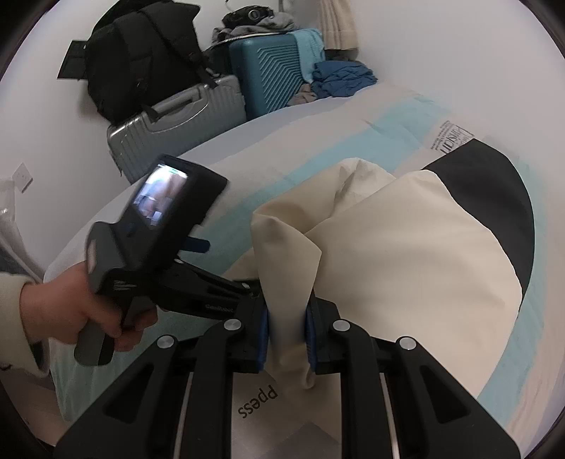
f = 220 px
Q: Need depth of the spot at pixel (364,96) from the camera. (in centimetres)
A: It's roughly 55.0 centimetres from the lens.
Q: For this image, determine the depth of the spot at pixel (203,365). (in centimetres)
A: Roughly 5.4 centimetres.
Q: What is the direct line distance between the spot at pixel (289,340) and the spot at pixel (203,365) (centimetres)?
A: approx 4.6 centimetres
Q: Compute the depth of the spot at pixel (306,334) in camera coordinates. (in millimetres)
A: It's 88 millimetres away.
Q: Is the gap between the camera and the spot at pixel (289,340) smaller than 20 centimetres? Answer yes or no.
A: yes
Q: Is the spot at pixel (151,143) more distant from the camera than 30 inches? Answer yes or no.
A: no
